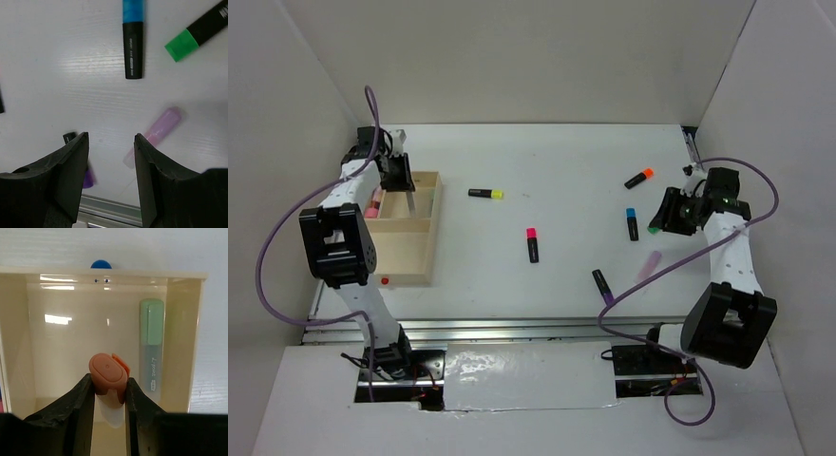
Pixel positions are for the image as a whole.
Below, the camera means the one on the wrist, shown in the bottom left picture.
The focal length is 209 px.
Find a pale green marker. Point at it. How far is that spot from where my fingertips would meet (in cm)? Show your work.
Where the fingertips would meet: pixel (110, 380), depth ≈ 14.9 cm
Pale green marker: pixel (151, 347), depth ≈ 22.2 cm
Ahead = object depth − fingertip depth = 22.2 − 14.9 = 7.3 cm
Right of the fingertips ≈ 4.1 cm
Down from the fingertips ≈ -2.7 cm
Total distance = √(ahead² + right² + down²) = √(7.3² + 4.1² + (-2.7)²) = 8.8 cm
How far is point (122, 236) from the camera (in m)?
0.20
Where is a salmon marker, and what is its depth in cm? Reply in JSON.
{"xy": [107, 377], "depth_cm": 13.1}
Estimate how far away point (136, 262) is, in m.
0.21
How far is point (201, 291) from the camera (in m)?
0.15
